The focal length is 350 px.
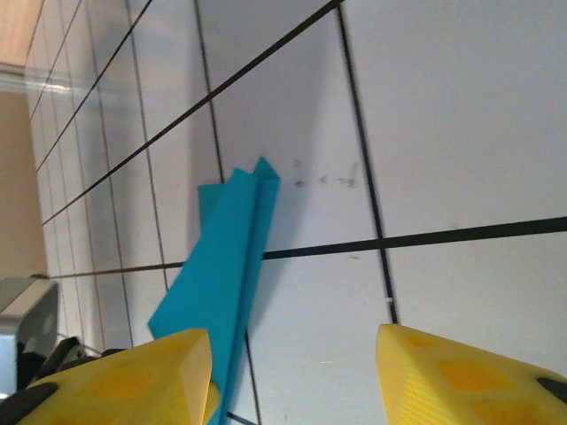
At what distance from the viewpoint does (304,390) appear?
0.571ft

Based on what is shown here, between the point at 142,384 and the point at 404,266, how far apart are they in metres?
0.10

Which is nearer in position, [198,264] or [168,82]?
[198,264]

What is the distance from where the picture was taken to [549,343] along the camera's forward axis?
99mm

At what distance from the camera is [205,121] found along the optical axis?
0.22 metres

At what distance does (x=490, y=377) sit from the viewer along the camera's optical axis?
6.6cm

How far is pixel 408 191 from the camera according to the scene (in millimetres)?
126

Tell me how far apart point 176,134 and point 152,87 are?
0.05 meters

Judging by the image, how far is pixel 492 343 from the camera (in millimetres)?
110

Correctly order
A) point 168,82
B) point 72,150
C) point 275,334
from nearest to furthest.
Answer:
point 275,334, point 168,82, point 72,150

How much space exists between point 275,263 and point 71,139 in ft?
1.34

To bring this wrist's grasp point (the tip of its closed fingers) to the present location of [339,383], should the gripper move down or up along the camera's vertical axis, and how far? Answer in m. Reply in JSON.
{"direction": "down", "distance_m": 0.041}

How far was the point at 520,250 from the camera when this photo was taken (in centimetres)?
10.3

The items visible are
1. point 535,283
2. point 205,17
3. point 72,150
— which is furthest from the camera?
point 72,150

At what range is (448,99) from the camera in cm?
11.4

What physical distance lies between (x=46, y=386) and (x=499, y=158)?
0.414ft

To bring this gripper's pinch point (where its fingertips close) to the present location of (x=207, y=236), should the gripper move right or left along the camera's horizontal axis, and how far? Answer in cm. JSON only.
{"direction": "left", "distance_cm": 3.9}

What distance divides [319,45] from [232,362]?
0.566 feet

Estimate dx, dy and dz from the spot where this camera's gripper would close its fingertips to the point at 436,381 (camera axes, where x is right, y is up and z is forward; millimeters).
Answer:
(26, 5, -30)

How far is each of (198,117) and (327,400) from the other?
18.0cm

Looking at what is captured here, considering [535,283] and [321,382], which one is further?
[321,382]

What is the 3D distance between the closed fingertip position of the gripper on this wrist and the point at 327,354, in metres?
0.08

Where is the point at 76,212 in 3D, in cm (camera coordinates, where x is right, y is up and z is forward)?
(-27.6, 0.6, 46.4)

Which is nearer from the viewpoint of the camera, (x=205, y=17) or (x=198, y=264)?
(x=198, y=264)

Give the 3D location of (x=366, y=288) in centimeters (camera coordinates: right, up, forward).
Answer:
(3.4, -2.9, 14.3)

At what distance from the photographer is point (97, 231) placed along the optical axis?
40.3 cm

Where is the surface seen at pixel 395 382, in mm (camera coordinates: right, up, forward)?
(25, -37, 78)
